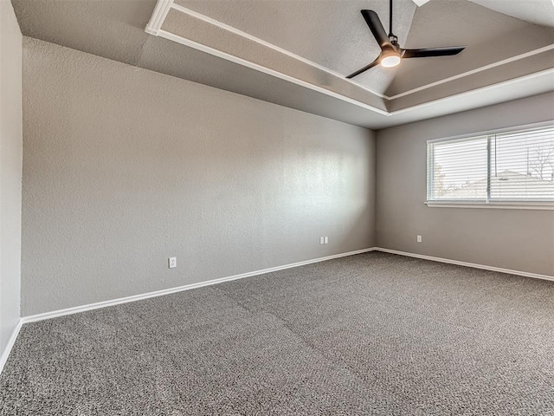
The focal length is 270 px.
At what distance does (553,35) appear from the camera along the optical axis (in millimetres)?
2865

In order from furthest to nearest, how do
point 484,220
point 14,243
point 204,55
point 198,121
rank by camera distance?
point 484,220
point 198,121
point 204,55
point 14,243

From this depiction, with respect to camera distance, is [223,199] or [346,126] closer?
[223,199]

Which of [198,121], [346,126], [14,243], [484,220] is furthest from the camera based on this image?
[346,126]

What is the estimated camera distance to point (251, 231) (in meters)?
3.81

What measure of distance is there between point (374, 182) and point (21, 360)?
5487 mm

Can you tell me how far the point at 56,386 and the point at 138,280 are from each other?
4.62 ft

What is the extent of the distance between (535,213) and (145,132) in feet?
16.6

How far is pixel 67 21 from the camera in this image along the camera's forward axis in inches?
86.9

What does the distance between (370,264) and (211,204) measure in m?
2.70

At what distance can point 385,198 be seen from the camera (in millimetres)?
5449

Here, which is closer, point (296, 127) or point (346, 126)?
point (296, 127)

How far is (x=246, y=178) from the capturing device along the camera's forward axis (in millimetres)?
3738

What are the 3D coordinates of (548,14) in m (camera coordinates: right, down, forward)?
(2.62, -1.87, 2.65)

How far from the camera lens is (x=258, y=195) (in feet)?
12.7

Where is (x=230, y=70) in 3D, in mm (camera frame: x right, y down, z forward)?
(-500, -1483, 2963)

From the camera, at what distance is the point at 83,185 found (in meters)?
2.63

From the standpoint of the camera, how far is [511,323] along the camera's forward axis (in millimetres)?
2359

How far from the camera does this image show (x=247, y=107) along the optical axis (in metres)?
3.73

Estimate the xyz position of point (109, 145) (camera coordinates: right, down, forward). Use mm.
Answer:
(-1685, -631, 2758)

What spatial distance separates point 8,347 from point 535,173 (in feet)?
19.3

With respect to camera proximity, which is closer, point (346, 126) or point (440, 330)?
point (440, 330)

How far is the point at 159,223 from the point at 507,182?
4.78m
